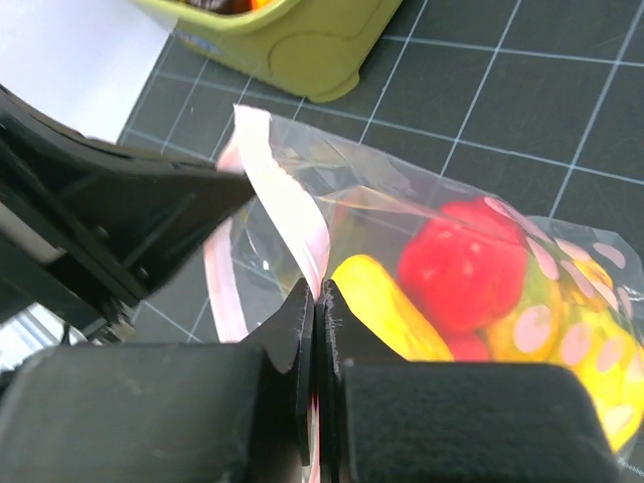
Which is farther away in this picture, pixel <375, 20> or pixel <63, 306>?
Pixel <375, 20>
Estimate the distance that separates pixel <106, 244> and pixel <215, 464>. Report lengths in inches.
6.2 inches
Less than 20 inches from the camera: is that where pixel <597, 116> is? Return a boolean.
True
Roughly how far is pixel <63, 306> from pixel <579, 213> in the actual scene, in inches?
15.0 inches
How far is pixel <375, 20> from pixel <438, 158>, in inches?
6.6 inches
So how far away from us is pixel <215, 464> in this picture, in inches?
1.2 inches
